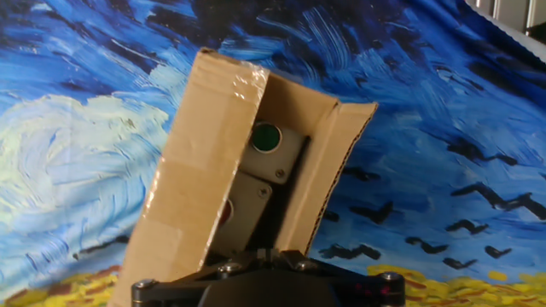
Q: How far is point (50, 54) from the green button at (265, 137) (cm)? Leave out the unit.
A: 25.7
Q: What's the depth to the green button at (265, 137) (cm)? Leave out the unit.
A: 33.6
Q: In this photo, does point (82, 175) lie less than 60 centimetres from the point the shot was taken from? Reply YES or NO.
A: YES
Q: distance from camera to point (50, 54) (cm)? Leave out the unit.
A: 39.9
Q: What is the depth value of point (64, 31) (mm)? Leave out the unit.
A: 398
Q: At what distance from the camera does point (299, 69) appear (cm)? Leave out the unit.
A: 41.7
